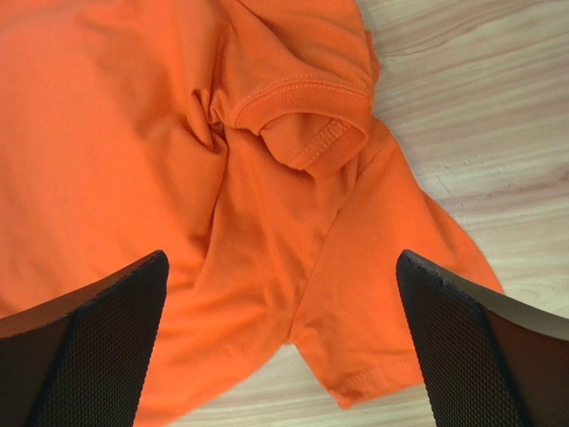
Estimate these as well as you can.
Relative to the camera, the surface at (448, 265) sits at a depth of 28.4 cm.
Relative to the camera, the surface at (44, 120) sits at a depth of 34.6 cm.
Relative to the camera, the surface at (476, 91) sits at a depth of 27.6 cm.
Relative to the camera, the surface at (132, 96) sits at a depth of 32.7 cm.
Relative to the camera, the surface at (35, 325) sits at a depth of 7.8 cm.
